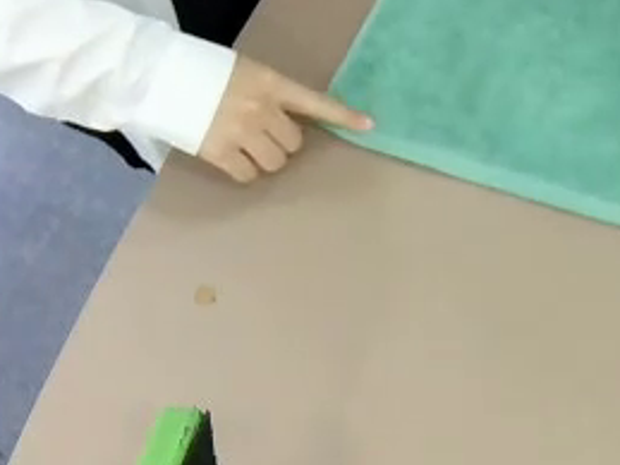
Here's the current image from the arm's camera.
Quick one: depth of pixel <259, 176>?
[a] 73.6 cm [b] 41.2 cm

a

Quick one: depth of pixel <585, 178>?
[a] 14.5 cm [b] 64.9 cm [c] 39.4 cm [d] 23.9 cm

b

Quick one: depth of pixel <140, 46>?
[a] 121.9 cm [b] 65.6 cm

b

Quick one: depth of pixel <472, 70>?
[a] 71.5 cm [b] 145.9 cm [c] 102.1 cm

a

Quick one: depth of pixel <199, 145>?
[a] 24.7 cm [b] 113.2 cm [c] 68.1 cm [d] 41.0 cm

c

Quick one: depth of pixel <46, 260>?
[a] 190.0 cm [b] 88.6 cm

a

